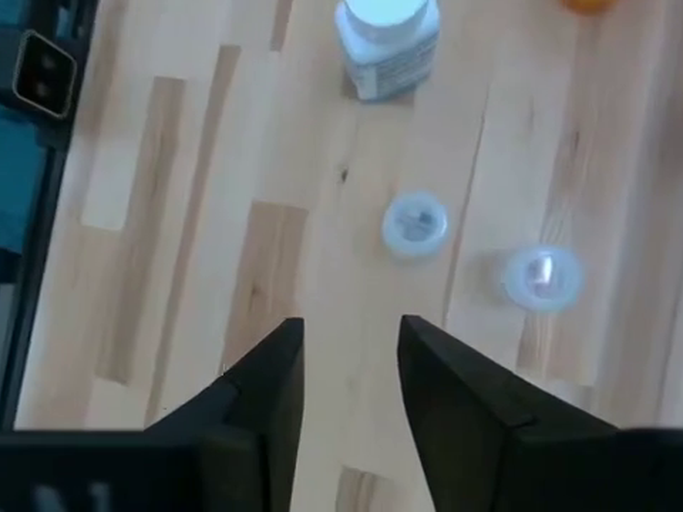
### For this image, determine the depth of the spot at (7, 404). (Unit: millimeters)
307 mm

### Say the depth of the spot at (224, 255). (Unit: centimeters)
29.7 cm

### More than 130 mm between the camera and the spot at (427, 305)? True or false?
true

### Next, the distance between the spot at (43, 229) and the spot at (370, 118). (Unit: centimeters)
23.9 cm

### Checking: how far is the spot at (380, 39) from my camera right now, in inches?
8.8 in

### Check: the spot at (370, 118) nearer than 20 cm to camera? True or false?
false

